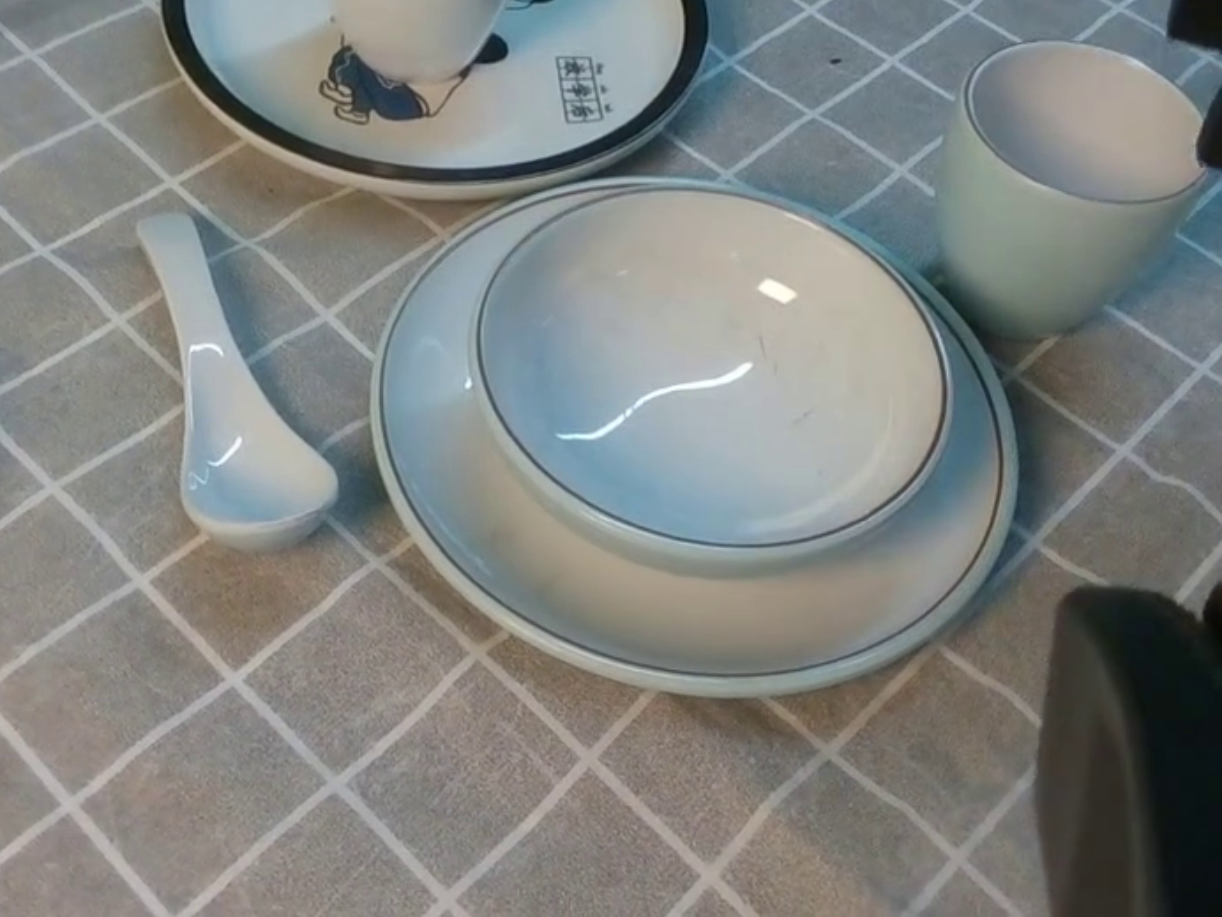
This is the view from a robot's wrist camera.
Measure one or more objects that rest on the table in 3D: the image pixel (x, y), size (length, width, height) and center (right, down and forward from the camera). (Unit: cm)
1. black-rimmed white bowl: [689, 378]; [12.4, 12.1, 4.6]; [2.3, -1.5, 44.7] cm

